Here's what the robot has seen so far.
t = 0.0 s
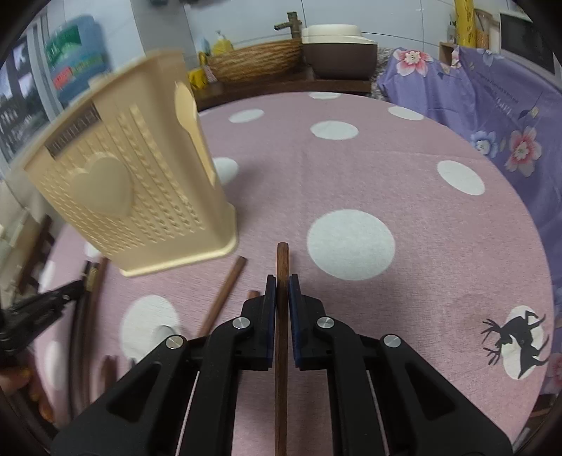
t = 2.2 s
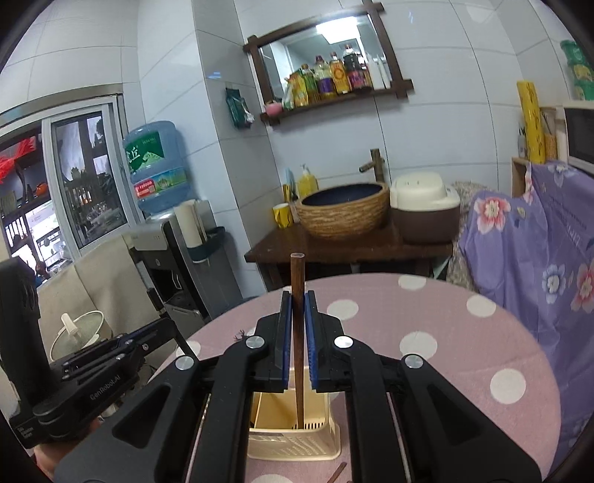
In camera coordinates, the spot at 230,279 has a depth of 109.4 cm.
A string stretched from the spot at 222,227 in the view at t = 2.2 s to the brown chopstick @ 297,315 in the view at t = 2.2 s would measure 90.4 cm.
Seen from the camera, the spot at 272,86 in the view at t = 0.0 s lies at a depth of 57.2 cm.
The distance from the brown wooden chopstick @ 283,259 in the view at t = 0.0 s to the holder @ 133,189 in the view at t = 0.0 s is 10.6 cm.
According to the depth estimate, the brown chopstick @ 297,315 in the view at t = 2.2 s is 11.9 cm from the camera.
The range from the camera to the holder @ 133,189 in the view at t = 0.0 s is 11.0 cm.
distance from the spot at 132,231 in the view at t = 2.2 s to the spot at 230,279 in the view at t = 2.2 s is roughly 54.7 cm
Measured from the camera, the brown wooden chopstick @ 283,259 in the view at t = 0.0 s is 13.7 cm away.
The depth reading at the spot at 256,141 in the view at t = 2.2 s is 105.8 cm.
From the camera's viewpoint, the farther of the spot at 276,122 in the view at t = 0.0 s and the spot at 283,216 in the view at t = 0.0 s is the spot at 276,122 in the view at t = 0.0 s.
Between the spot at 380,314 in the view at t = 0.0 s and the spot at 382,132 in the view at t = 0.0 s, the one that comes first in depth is the spot at 380,314 in the view at t = 0.0 s.
